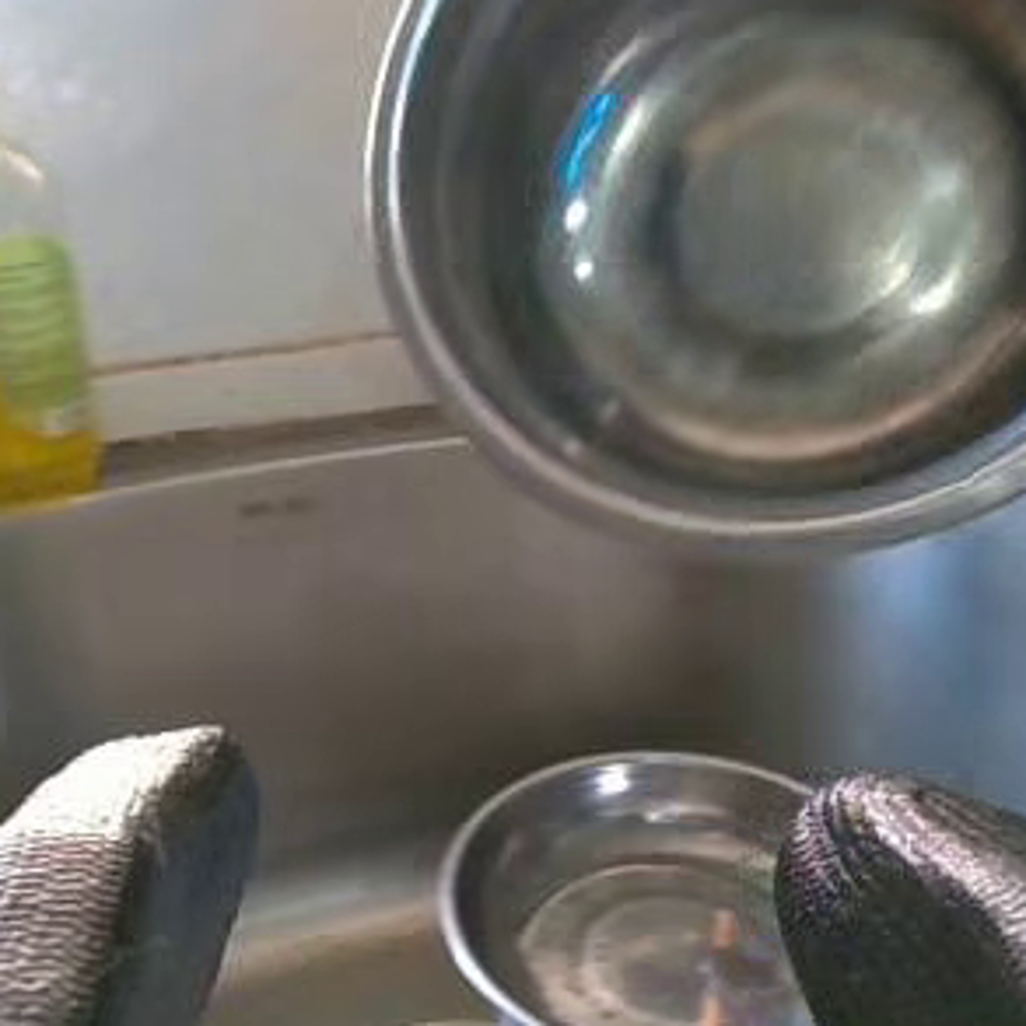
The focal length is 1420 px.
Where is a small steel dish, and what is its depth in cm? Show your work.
Pixel: (590, 880)
Edge pixels: (447, 864), (710, 936)
Size in pixels = √((710 - 447)² + (936 - 864)²) = 273 px
Actual size ≈ 9.9 cm
Depth = focal length · actual size / size in pixels = 1420 · 9.9 / 273 = 51.5 cm
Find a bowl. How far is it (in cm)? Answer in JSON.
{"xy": [800, 232], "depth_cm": 26.3}
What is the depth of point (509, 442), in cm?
24.3
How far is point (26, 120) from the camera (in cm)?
55.2
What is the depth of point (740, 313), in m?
0.268
